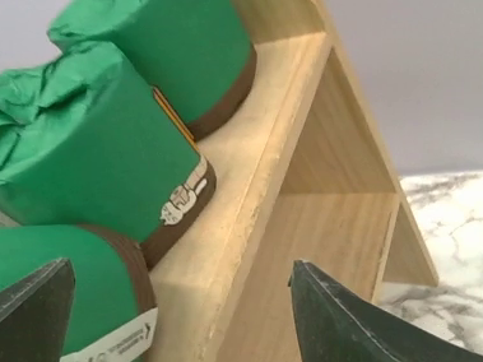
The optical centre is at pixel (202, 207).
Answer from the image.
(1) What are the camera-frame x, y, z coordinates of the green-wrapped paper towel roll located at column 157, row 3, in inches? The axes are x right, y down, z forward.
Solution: (-1.1, -4.9, 12.0)
